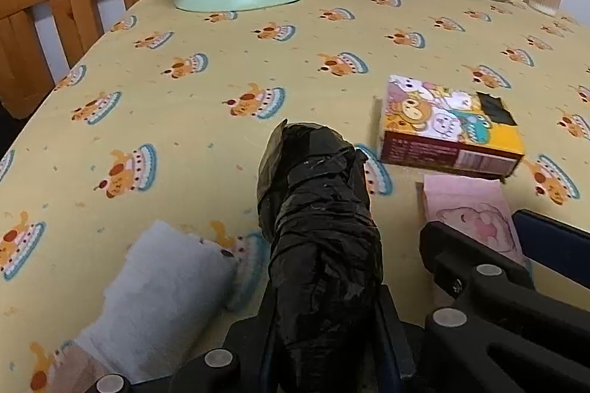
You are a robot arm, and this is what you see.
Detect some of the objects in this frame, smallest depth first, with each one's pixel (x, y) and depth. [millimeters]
white tissue roll: [170, 283], 109 mm
yellow cartoon box: [426, 125], 164 mm

